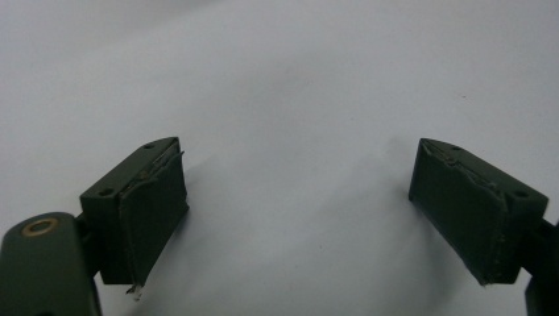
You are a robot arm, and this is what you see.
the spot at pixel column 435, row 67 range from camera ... 0.131 m
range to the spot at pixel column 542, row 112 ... 0.121 m
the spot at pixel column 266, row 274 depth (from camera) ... 0.090 m
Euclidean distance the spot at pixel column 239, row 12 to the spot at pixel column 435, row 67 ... 0.098 m
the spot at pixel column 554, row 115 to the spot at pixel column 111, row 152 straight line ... 0.182 m
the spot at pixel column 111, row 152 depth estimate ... 0.107 m
